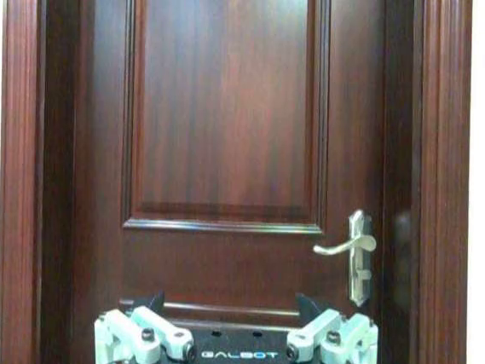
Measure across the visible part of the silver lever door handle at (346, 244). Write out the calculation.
True size ≈ 11.8 cm
Edge pixels: (313, 248), (375, 241)
Apparent size = √((375 − 313)² + (248 − 241)²) = 62 px
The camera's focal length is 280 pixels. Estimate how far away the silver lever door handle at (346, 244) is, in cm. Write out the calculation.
Depth = focal length × true size ÷ apparent size = 280 × 11.8 ÷ 62 = 53.3 cm
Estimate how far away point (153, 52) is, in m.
0.606
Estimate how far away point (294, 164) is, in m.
0.572
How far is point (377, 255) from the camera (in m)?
0.551
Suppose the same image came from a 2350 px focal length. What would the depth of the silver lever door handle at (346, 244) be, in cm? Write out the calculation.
Depth = focal length × true size ÷ apparent size = 2350 × 11.8 ÷ 62 = 447.3 cm
